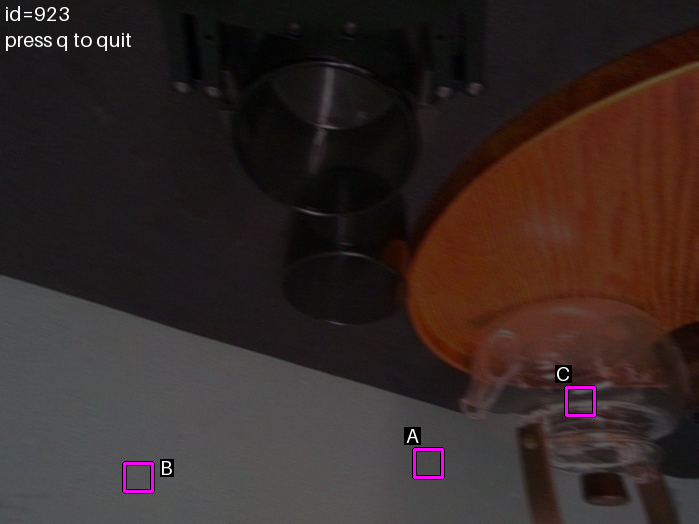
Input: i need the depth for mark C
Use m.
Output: ~0.269 metres
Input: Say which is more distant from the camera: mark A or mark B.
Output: mark A
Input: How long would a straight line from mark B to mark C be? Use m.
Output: ~0.321 metres
